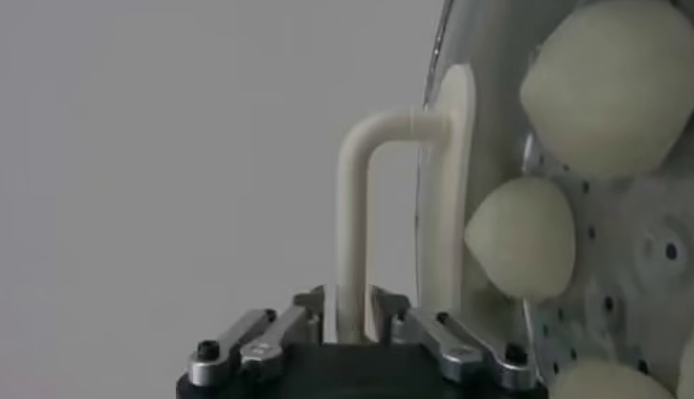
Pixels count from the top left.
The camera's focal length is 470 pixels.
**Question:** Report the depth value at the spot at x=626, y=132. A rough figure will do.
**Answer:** 19cm

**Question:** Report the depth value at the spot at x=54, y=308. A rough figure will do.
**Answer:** 53cm

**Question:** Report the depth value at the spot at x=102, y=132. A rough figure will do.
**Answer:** 50cm

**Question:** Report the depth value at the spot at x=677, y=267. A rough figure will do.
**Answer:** 20cm

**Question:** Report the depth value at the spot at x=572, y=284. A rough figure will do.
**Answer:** 28cm

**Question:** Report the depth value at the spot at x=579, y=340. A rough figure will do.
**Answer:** 27cm

